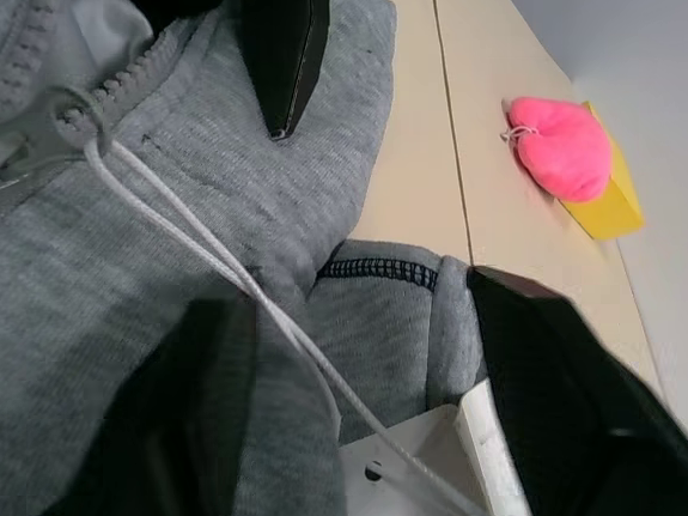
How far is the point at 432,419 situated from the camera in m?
0.12

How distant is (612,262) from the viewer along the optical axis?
49.1 centimetres

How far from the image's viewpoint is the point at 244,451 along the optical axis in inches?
3.51

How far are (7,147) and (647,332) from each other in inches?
22.76

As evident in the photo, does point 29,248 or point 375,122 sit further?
point 375,122

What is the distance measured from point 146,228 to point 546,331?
3.09 inches

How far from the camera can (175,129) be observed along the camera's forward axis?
111 mm

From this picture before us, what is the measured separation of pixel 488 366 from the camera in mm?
96

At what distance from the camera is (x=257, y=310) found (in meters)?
0.10

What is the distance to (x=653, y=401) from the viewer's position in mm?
65

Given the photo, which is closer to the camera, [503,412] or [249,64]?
[503,412]

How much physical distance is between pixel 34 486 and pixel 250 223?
0.07 meters

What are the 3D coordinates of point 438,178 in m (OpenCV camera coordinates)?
(0.051, -0.043, 0.258)

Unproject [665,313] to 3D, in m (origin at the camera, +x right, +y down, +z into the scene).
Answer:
(0.334, 0.057, 0.501)

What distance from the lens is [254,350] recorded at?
3.74 inches

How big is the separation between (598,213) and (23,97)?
449mm

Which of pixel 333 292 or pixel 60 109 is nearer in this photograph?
pixel 60 109

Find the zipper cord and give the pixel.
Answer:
(225, 271)
